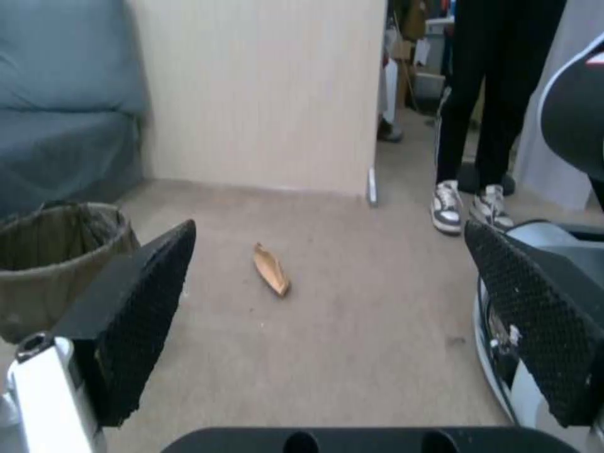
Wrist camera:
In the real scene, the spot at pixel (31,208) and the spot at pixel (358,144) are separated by one hundred thirty-six centimetres, point to point.
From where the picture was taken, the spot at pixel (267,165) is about one hundred sixty-eight centimetres away.
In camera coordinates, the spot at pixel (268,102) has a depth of one hundred fifty-seven centimetres.
